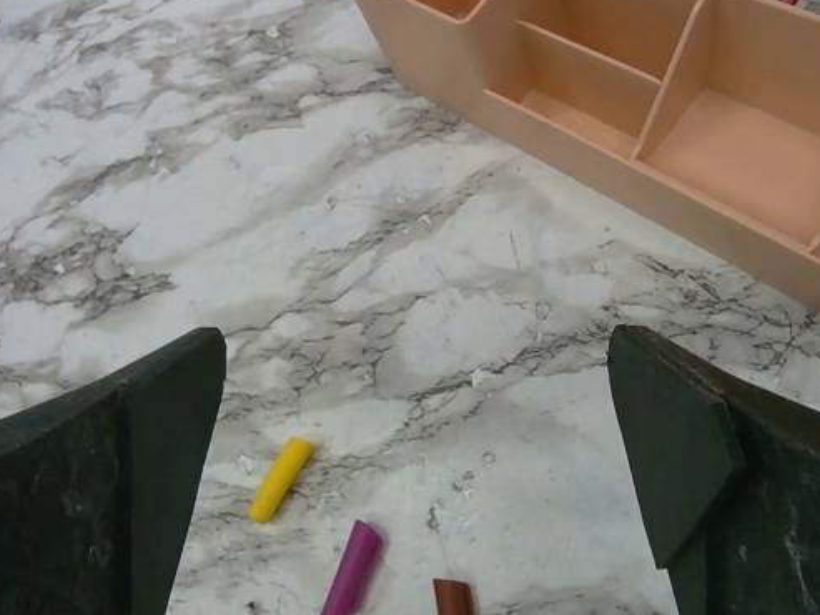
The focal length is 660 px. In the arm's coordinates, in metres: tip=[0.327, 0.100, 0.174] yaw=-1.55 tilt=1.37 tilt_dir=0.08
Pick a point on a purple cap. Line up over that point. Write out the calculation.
Purple cap: at (363, 551)
Spot straight below the gripper: (531, 462)
Offset right in the image ≈ -0.074 m
Offset up in the image ≈ -0.033 m
Image right, in the arm's axes = (cos(yaw), sin(yaw)) = (cos(-1.55), sin(-1.55)) = (0.021, -1.000)
Image up, in the arm's axes = (-sin(yaw), cos(yaw)) = (1.000, 0.021)
Move = offset right · image right + offset up · image up = -0.074 · (0.021, -1.000) + (-0.033) · (1.000, 0.021) = (-0.035, 0.073) m
New position = tip + move = (0.327, 0.100) + (-0.035, 0.073) = (0.292, 0.173) m
Length of the move = √((-0.035)² + 0.073²) = 0.081 m
Lined up before the move (within 0.02 m)? 0.081 ≥ 0.02, so no
